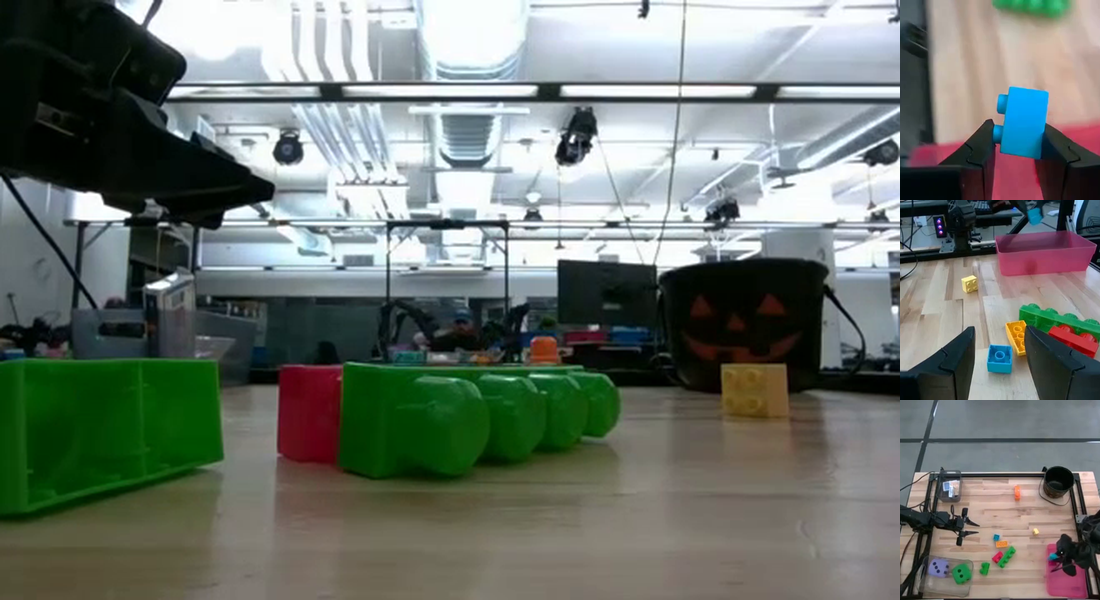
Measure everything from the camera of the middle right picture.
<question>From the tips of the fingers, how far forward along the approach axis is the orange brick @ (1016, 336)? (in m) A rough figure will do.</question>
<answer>Approximately 0.14 m</answer>
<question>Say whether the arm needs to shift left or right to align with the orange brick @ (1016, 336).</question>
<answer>Right</answer>
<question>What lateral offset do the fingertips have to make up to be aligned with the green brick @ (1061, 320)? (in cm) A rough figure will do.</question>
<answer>11 cm to the right</answer>
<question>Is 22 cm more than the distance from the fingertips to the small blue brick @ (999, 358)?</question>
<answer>Yes</answer>
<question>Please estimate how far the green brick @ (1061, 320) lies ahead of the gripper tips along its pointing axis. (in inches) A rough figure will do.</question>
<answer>Approximately 6 in</answer>
